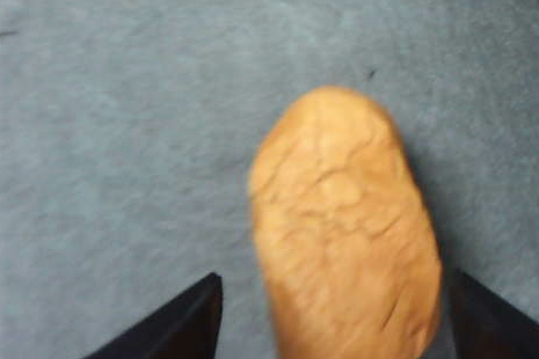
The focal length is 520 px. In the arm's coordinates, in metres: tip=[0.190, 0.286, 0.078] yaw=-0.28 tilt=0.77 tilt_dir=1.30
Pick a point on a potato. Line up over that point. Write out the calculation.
Potato: pixel (344, 246)
Where the gripper would land: (338, 296)
Offset right in the picture ≈ 0.001 m
Offset up in the picture ≈ 0.013 m
Picture right, in the arm's axes = (cos(yaw), sin(yaw)) = (cos(-0.28), sin(-0.28)) = (0.961, -0.276)
Picture up, in the arm's axes = (-sin(yaw), cos(yaw)) = (0.276, 0.961)
Move = offset right × picture right + offset up × picture up = 0.001 × (0.961, -0.276) + 0.013 × (0.276, 0.961) = (0.005, 0.012) m
Goal = tip + move = (0.190, 0.286) + (0.005, 0.012) = (0.195, 0.298) m
Distance to move = √(0.005² + 0.012²) = 0.013 m
Lined up before the move (within 0.02 m)? 0.013 < 0.02, so yes
